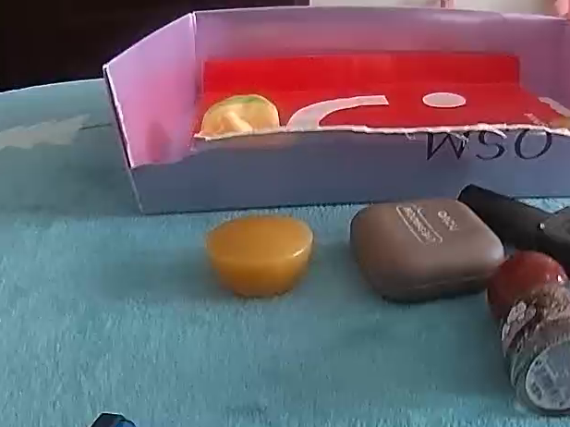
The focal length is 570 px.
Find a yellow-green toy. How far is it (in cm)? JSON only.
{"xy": [236, 115], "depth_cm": 25.8}
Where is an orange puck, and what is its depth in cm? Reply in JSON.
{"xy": [259, 253], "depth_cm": 18.6}
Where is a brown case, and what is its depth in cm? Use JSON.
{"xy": [425, 251], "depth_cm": 18.7}
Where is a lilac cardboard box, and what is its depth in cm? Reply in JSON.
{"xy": [275, 177], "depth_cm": 23.6}
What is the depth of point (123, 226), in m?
0.23
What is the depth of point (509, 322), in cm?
15.1
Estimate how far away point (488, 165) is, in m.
0.25
